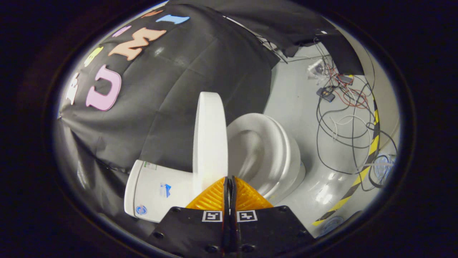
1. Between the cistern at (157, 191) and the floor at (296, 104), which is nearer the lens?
the cistern
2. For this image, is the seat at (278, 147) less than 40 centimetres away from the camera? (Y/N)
Y
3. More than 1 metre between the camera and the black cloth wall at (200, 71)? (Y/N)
N
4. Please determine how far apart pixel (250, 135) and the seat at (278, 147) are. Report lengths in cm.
11.2 centimetres
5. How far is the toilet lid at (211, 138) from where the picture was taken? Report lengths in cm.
14.8 centimetres
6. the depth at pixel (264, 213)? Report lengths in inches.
2.5 inches
